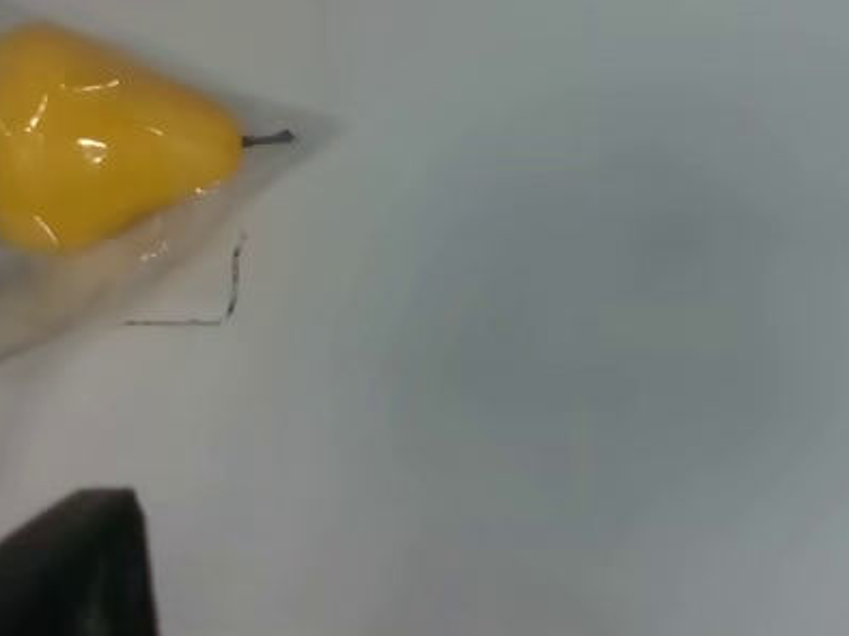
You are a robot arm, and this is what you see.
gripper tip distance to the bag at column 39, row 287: 40.3 centimetres
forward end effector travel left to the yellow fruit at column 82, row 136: 32.3 centimetres
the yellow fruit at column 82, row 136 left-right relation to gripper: left
